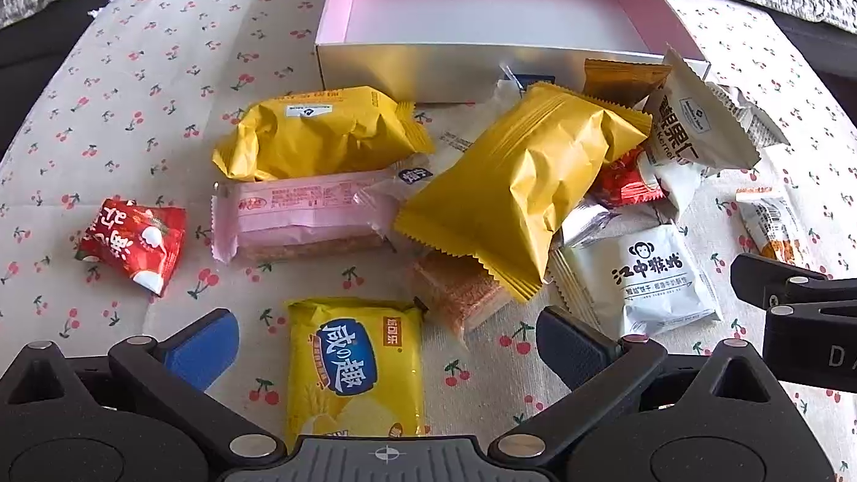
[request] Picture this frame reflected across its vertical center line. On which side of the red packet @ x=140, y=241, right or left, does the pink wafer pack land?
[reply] Left.
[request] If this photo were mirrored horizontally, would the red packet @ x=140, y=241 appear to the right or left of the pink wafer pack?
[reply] Right.
